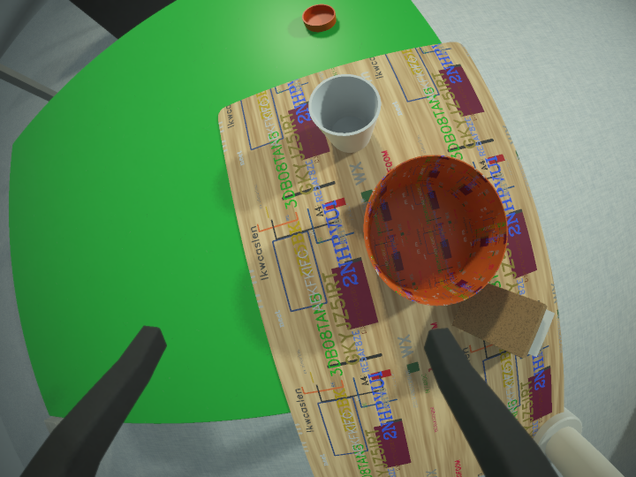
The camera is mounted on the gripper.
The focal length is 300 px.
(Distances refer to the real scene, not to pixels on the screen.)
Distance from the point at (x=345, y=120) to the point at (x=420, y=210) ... 15.2 centimeters
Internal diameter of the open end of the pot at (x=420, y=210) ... 13.9 centimeters
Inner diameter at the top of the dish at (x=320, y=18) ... 4.9 centimeters
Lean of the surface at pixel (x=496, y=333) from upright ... 48 deg
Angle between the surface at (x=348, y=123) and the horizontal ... 0 deg
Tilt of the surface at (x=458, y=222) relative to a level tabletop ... 0 deg
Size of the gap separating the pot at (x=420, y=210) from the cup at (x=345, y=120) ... 5.2 centimeters
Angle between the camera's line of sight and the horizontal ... 79 deg
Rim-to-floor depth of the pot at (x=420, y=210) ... 9.1 centimeters
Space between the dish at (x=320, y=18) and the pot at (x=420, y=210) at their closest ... 27.8 centimeters
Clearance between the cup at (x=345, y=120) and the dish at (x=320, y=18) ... 16.2 centimeters
